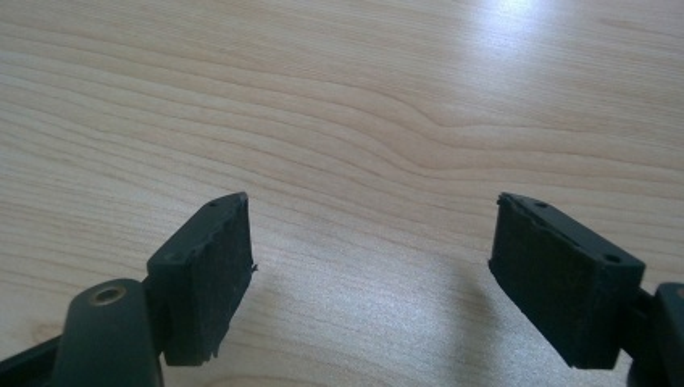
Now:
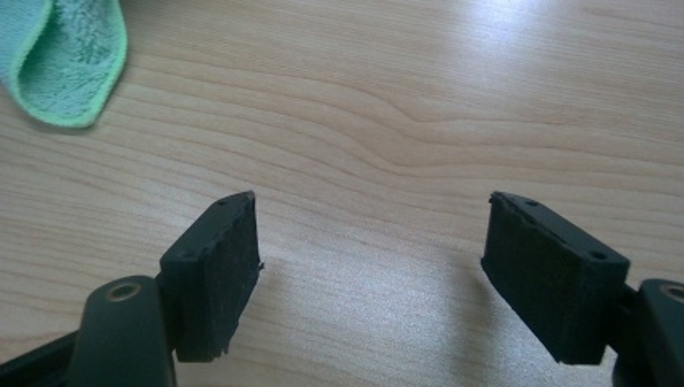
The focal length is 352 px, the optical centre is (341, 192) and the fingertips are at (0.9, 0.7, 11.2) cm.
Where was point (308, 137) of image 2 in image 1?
[335, 139]
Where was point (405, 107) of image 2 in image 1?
[429, 112]
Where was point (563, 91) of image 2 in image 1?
[584, 99]
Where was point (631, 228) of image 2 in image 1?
[654, 233]
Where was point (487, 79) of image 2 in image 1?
[509, 87]
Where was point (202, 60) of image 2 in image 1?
[231, 63]
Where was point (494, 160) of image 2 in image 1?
[517, 164]
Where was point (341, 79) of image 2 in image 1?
[365, 84]
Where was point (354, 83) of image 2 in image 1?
[378, 87]
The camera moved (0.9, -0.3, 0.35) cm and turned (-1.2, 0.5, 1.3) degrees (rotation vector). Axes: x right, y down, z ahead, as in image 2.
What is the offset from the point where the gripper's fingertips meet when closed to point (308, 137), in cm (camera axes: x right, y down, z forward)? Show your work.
In image 1: (335, 139)
Lens distortion: small
With the camera's turn undone = (335, 139) rotated by (1.2, -0.5, -1.3) degrees = (331, 132)
Disparity in x = 331 - 308 = 23 px
Pixels from centre = 331 - 341 = -10 px
Depth = (focal length × move right - pixels from centre × move ahead) / disparity = (352 × 0.9 - (-10) × 0.35) / 23 = (316.8 - (-3.5)) / 23 = 320.3 / 23 = 13.9 cm
Right of the camera = (x - centre x) × depth / focal length = (308 - 341) × 13.9 / 352 = -1.3 cm
Down from the camera = (y - centre y) × depth / focal length = (137 - 192) × 13.9 / 352 = -2.2 cm
Offset = (right, down, depth) - fingertips = (-1.3, -2.2, 13.9) - (0.9, 0.7, 11.2) = (-2.2, -2.9, 2.7) cm
Would the fingertips close on that exact spot? no
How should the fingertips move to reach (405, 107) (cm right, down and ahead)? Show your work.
In image 1: (429, 112)
Lens distortion: small
With the camera's turn undone = (429, 112) rotated by (1.2, -0.5, -1.3) degrees = (424, 102)
Disparity in x = 424 - 405 = 19 px
Pixels from centre = 424 - 341 = 83 px
Depth = (focal length × move right - pixels from centre × move ahead) / disparity = (352 × 0.9 - 83 × 0.35) / 19 = (316.8 - 29.05) / 19 = 287.75 / 19 = 15.1 cm
Right of the camera = (x - centre x) × depth / focal length = (405 - 341) × 15.1 / 352 = 2.7 cm
Down from the camera = (y - centre y) × depth / focal length = (107 - 192) × 15.1 / 352 = -3.6 cm
Offset = (right, down, depth) - fingertips = (2.7, -3.6, 15.1) - (0.9, 0.7, 11.2) = (1.8, -4.3, 3.9) cm
Would the fingertips close on that exact spot? no
